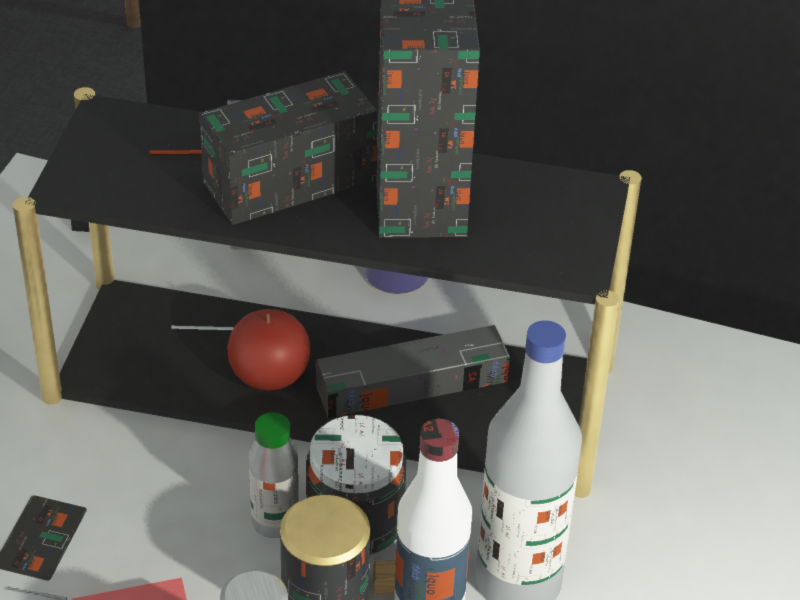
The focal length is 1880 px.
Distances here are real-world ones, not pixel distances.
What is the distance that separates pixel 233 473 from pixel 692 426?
436 mm

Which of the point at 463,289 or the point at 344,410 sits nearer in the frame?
the point at 344,410

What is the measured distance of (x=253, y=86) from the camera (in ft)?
7.680

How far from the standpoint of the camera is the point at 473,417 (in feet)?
5.819

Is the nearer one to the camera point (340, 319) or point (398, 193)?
point (398, 193)

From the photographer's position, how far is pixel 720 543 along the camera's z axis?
1.683m

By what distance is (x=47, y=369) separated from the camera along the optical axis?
1.751m

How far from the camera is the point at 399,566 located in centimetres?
155.2

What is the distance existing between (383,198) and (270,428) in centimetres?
21.8

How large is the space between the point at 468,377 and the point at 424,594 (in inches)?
11.56

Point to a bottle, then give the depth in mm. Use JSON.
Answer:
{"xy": [529, 479], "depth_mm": 1501}

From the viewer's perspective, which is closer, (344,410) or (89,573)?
(89,573)

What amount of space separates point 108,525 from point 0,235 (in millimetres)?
415

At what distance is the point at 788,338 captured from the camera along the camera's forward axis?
2329 millimetres

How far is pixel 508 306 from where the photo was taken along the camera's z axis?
1.898 m

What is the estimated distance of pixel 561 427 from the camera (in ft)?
4.880

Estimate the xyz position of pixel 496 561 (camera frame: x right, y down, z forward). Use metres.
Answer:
(0.081, 0.220, 1.586)

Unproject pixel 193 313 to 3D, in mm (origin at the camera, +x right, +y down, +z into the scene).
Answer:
(-205, 13, 1865)

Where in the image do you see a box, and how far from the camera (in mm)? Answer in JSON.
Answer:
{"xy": [426, 117], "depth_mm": 1516}
